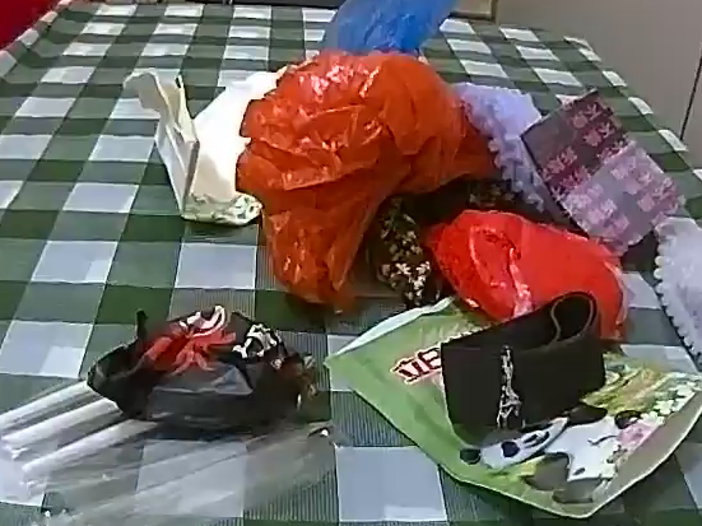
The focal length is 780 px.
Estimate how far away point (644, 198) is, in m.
0.331
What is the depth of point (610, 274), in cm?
29.1
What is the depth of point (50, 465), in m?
0.232
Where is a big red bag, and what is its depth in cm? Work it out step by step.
Location: (351, 133)
Opposite edges: (264, 232), (440, 77)
Apparent size = √((440 − 264)² + (232 − 77)²) = 235 px
Real size ≈ 9.0 cm
Depth = focal length × real size ÷ apparent size = 780 × 9.0 ÷ 235 = 29.9 cm
